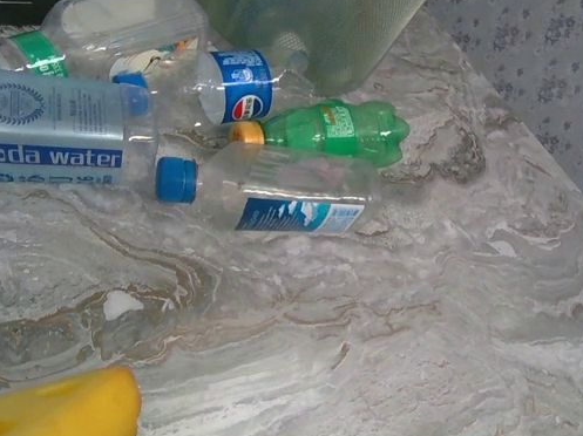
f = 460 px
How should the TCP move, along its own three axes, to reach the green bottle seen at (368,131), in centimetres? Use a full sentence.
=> The TCP reaches the green bottle seen at (368,131) after a tool-frame translation of 0.3 centimetres to the right, 3.0 centimetres down and 32.0 centimetres forward.
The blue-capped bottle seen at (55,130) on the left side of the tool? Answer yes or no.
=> Yes
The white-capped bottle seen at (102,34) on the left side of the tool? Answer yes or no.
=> Yes
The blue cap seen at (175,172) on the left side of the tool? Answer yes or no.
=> Yes
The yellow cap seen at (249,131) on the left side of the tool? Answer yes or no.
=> Yes
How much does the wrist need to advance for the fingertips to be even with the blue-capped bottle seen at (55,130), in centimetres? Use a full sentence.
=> Along the gripper's pointing direction, the blue-capped bottle seen at (55,130) lies ahead of the fingertips by 18.7 centimetres.
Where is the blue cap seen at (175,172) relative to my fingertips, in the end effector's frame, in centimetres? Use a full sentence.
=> Using the gripper's own axes, the move from the fingertips to the blue cap seen at (175,172) is 12.4 centimetres to the left, 3.0 centimetres down and 21.3 centimetres forward.
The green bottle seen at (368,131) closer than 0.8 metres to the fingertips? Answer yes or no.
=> Yes
